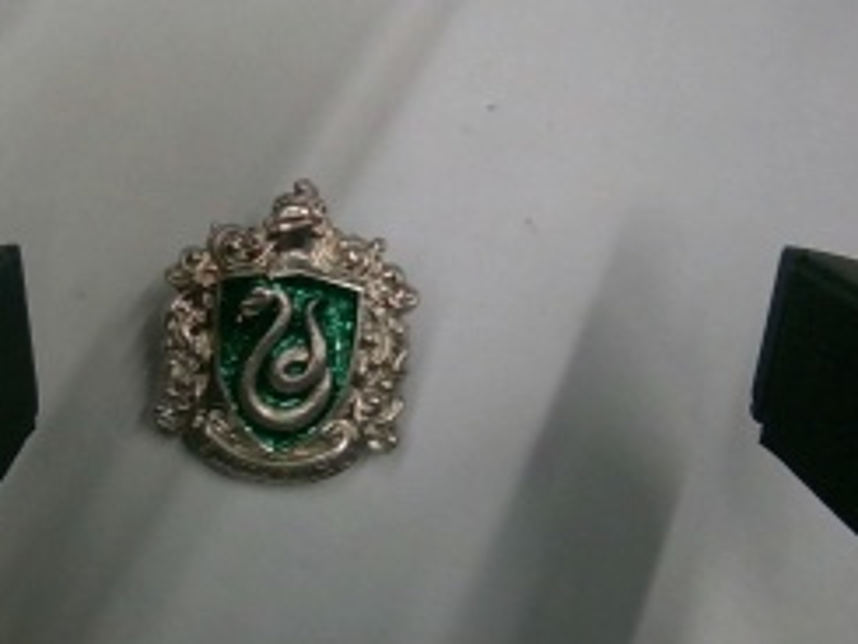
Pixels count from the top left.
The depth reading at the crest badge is 4 inches.
